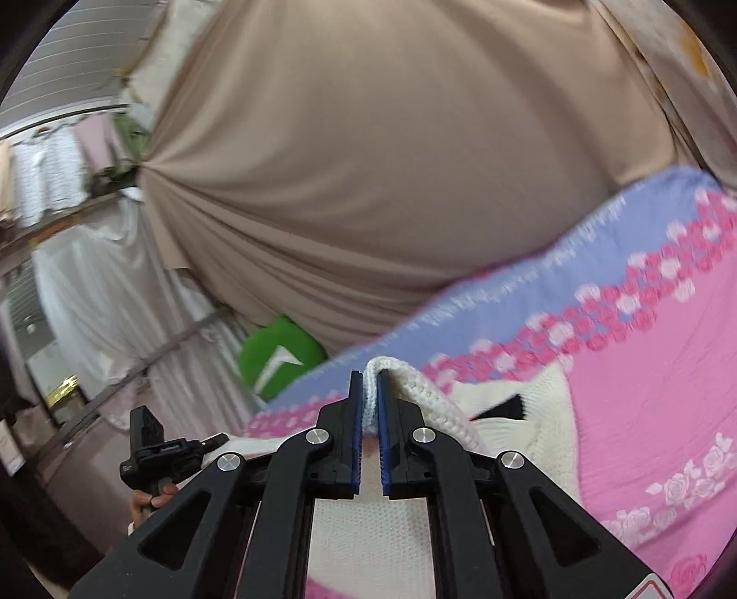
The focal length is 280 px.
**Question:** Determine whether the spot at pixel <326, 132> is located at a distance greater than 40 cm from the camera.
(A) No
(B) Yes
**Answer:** B

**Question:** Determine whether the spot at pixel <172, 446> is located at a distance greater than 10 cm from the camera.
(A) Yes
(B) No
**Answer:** A

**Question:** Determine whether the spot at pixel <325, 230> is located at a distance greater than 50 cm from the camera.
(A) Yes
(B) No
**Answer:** A

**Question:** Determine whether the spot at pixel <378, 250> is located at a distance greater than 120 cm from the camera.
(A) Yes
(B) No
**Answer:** B

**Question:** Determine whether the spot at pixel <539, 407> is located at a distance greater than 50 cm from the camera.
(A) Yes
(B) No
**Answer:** B

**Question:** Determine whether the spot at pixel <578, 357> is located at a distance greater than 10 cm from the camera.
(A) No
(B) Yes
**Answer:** B

